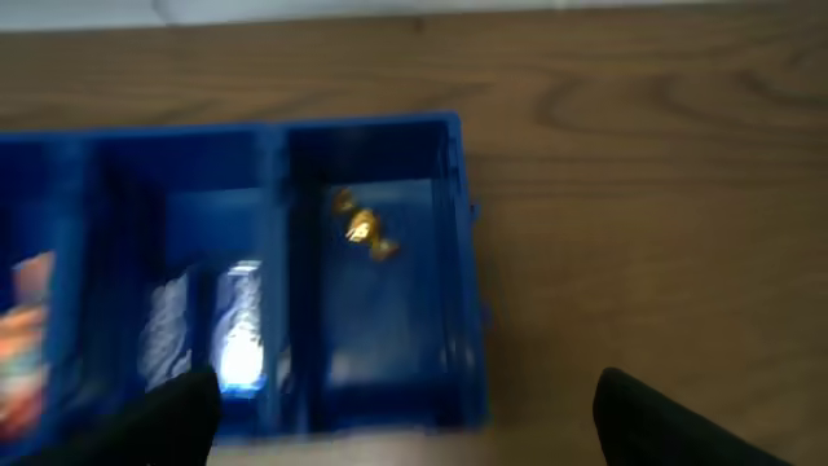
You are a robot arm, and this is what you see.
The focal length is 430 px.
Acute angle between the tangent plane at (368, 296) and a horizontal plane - 1°
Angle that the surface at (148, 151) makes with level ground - 87°
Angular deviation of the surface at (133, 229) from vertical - 4°
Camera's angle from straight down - 14°
